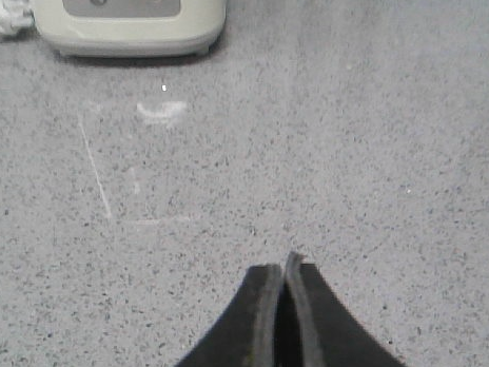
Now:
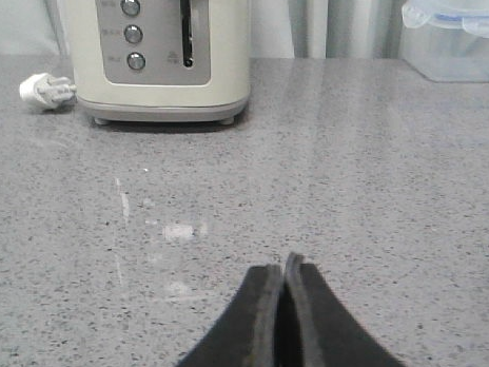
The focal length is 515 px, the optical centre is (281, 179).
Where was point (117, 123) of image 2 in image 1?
[84, 58]
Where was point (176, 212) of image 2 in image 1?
[152, 175]
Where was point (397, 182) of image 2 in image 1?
[376, 131]
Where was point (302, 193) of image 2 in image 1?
[280, 147]
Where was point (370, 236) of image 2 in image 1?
[344, 201]
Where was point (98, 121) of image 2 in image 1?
[63, 54]
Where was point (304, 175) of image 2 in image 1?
[282, 123]
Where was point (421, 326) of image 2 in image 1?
[385, 307]
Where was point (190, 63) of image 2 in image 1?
out of view
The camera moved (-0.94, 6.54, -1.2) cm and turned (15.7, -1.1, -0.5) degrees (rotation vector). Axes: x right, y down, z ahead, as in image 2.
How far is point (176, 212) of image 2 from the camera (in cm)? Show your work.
In image 1: (152, 175)
Lens distortion: small
Corrected for the turn = (152, 175) rotated by (-15.7, 1.1, 0.5) degrees = (157, 318)
Shift in y = 318 - 212 = 106 px
Pixels from centre = 318 - 179 = 139 px
Depth = (focal length * move down - pixels from centre * move ahead) / shift = (515 * 6.54 - 139 * (-1.2)) / 106 = (3368.1 - (-166.8)) / 106 = 3534.9 / 106 = 33.3 cm
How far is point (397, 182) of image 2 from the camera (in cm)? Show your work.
In image 1: (376, 131)
Lens distortion: small
Corrected for the turn = (376, 131) rotated by (-15.7, 1.1, 0.5) degrees = (387, 274)
Shift in y = 274 - 182 = 92 px
Pixels from centre = 274 - 179 = 95 px
Depth = (focal length * move down - pixels from centre * move ahead) / shift = (515 * 6.54 - 95 * (-1.2)) / 92 = (3368.1 - (-114)) / 92 = 3482.1 / 92 = 37.8 cm
